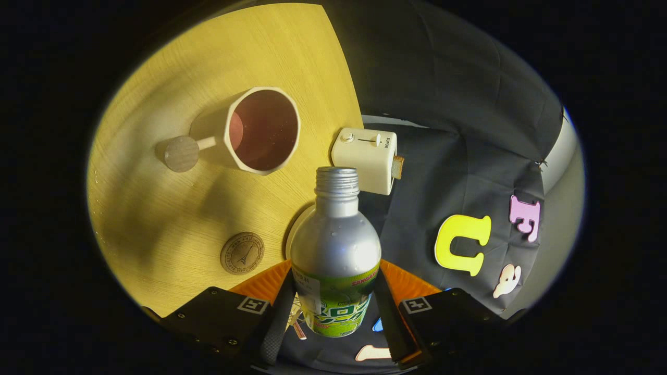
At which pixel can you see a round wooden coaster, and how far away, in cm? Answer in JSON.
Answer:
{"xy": [241, 253], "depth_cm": 22.9}

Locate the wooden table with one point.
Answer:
(172, 208)

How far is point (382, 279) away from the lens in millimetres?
105

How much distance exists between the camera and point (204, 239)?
0.17 metres

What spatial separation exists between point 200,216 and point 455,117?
3.436 feet

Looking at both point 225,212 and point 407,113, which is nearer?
point 225,212

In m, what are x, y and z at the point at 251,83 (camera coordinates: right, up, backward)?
(-0.134, 0.199, -0.184)

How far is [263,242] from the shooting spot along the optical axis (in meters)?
0.28

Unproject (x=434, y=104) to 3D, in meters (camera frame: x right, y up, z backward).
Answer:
(0.484, 0.517, -0.640)

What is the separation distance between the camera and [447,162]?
696 mm

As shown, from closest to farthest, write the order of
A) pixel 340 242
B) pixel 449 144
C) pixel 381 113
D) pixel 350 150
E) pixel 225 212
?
pixel 340 242 < pixel 225 212 < pixel 350 150 < pixel 449 144 < pixel 381 113

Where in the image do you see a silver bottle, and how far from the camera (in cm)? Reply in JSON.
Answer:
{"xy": [336, 245], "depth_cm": 9.1}

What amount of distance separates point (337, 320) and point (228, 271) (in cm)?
20.0

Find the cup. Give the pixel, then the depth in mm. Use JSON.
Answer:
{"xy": [262, 130], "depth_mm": 165}

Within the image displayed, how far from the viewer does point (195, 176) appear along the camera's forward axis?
0.15 meters

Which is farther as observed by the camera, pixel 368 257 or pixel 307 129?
pixel 307 129

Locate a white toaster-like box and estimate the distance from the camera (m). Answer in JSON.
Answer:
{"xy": [367, 157], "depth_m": 0.393}

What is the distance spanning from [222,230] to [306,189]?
0.716ft

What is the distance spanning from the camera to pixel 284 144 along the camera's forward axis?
0.15 meters

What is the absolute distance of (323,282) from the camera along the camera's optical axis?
0.09 m

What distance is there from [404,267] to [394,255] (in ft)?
0.23

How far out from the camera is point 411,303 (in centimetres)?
6.6
